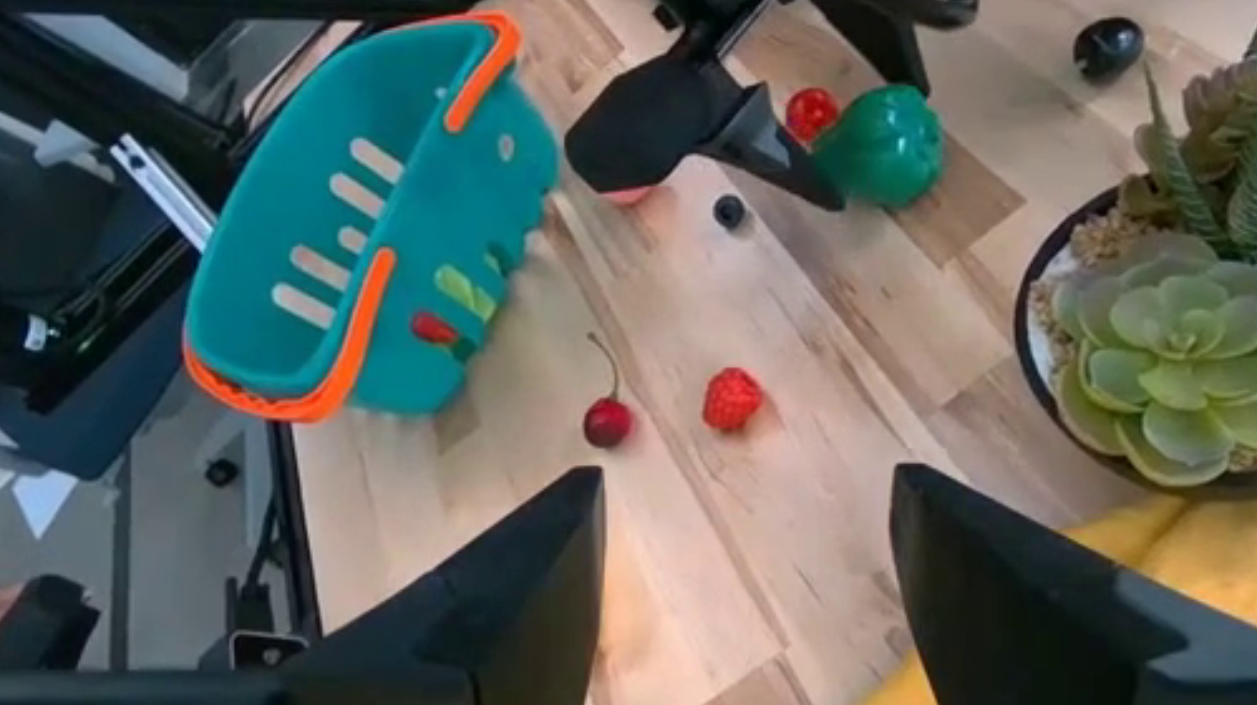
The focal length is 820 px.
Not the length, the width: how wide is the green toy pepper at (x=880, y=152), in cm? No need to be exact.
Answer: 5 centimetres.
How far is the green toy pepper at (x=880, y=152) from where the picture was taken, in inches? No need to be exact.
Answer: 13 inches.
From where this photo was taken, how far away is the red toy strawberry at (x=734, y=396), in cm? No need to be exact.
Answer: 35 centimetres.
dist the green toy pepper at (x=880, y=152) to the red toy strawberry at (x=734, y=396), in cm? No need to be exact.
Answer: 12 centimetres.
